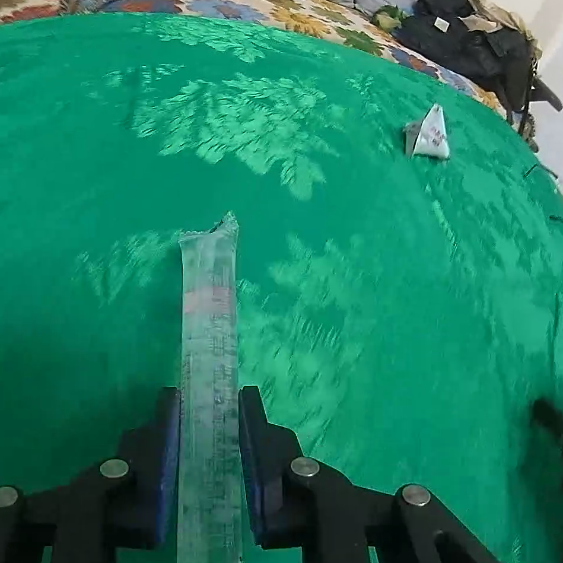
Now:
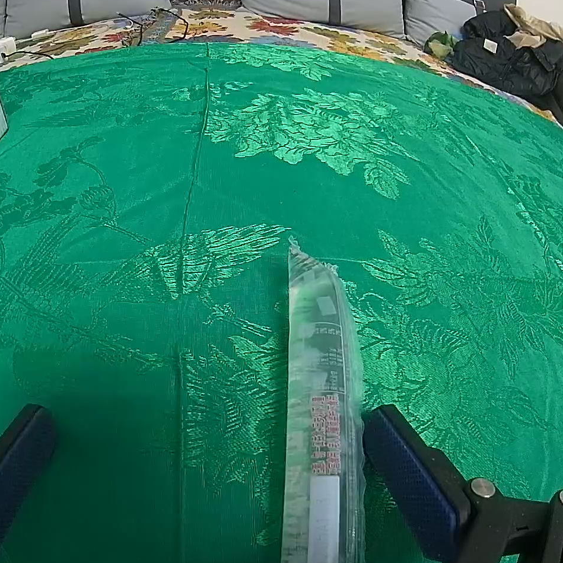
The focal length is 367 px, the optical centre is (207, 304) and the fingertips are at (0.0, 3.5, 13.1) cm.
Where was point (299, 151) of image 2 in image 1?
[221, 148]
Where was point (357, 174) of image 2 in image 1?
[274, 173]
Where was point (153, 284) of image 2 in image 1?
[82, 290]
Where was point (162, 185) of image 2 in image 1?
[89, 186]
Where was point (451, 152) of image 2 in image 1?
[374, 147]
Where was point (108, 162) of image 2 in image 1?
[40, 159]
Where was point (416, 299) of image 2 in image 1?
[315, 300]
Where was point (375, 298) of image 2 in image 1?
[277, 298]
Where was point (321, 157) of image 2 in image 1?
[241, 155]
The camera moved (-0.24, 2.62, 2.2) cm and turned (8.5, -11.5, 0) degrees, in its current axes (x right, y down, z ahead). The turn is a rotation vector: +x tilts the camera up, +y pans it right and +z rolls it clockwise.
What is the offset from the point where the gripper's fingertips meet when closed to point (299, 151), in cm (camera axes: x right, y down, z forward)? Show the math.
Match in image 1: (221, 148)
Lens distortion: noticeable, but triangulation still works here
Corrected for the turn = (221, 148) rotated by (-8.5, 11.5, 0) degrees = (294, 206)
Shift in y = 206 − 151 = 55 px
Pixels from centre = 206 − 304 = -98 px
Depth = (focal length × move down − pixels from centre × move ahead) / shift = (367 × 2.62 − (-98) × 2.2) / 55 = (961.54 − (-215.6)) / 55 = 1177.14 / 55 = 21.4 cm
Right of the camera ≈ 5.9 cm
Down from the camera ≈ -9.8 cm
Offset = (right, down, depth) − fingertips = (5.9, -9.8, 21.4) − (0.0, 3.5, 13.1) = (5.9, -13.3, 8.3) cm
Would closing now pinch that exact spot? no
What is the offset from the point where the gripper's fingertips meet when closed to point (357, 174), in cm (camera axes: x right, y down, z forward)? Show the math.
Match in image 1: (274, 173)
Lens distortion: too large to triangulate
Depth ≈ 19.4 cm
Right of the camera ≈ 8.8 cm
Down from the camera ≈ -7.6 cm
Offset = (right, down, depth) − fingertips = (8.8, -7.6, 19.4) − (0.0, 3.5, 13.1) = (8.8, -11.1, 6.3) cm
Would closing now pinch that exact spot? no
